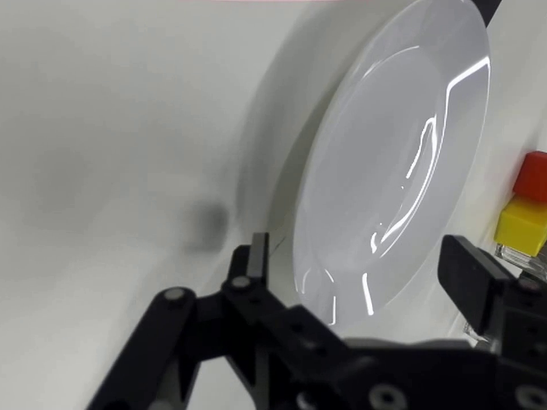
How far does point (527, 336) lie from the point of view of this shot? about 9 cm
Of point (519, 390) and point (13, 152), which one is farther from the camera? point (13, 152)
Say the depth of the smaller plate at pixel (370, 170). about 22 cm
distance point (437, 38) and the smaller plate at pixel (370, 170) about 8 cm
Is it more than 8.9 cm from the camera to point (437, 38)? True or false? true
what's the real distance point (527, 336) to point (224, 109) about 11 cm
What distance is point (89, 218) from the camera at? about 12 cm
